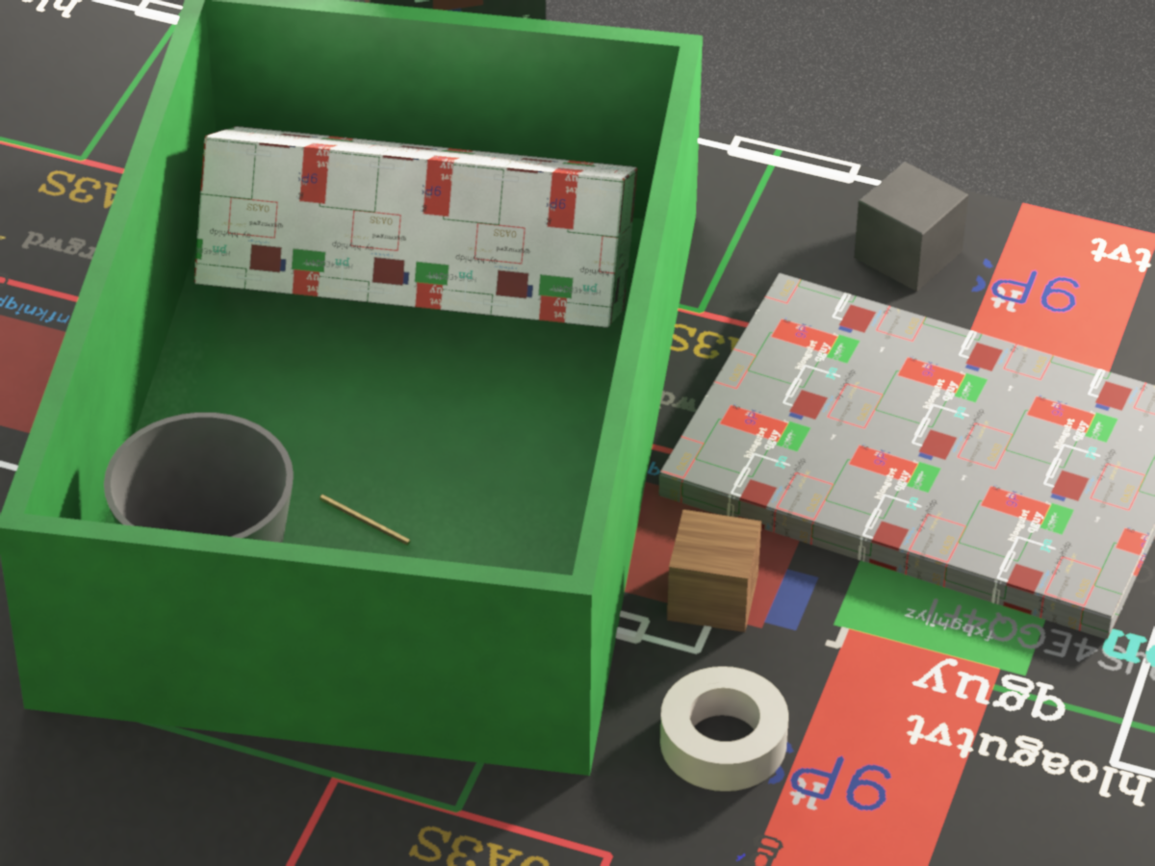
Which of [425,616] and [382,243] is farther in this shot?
[382,243]

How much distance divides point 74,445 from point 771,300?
376mm

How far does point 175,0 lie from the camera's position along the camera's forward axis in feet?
11.19

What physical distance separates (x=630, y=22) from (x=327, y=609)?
185.7cm

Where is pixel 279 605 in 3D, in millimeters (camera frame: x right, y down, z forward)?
(-129, 75, 1600)

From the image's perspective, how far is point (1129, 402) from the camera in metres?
1.80

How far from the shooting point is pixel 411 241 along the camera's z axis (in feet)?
5.89

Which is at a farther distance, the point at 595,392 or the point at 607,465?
the point at 595,392

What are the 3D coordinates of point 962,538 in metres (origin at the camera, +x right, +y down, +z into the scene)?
(0.181, 0.050, 1.733)

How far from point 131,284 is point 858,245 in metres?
0.38

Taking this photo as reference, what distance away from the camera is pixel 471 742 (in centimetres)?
164.6

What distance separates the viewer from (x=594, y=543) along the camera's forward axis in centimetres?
158.6

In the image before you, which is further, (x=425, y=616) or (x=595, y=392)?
(x=595, y=392)

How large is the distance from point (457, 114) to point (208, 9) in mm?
137

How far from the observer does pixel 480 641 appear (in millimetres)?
1597

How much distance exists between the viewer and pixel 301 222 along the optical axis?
1801mm

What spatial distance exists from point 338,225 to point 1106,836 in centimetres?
48.0

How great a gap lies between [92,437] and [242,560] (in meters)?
0.16

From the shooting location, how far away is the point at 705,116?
3.30 meters

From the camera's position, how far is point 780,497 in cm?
175.1

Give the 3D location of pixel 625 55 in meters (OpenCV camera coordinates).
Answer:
(0.024, -0.188, 1.834)
